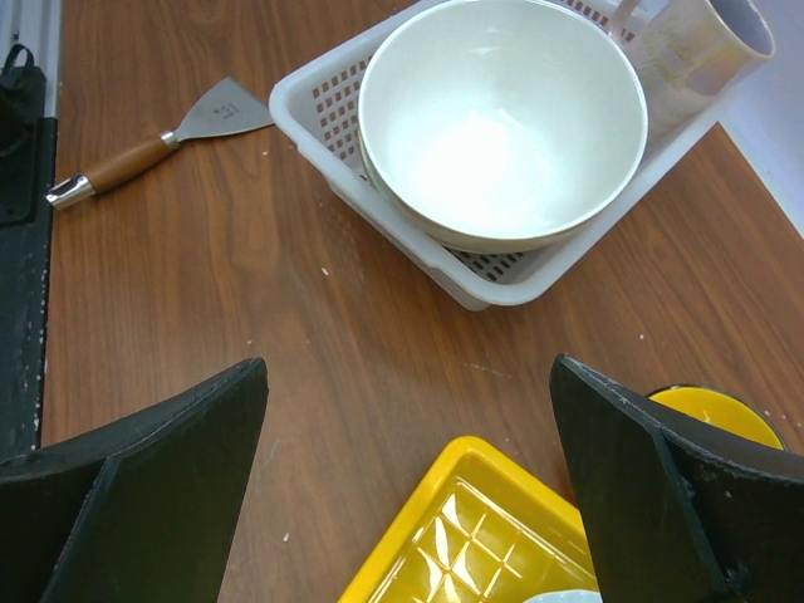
The Euclidean distance from the gripper fingertips to the bowl near (504, 113) is 11.4 inches.
The camera sees the yellow mug near (712, 407) at a depth of 12.0 inches.
The yellow mug near (712, 407) lies to the gripper's right.
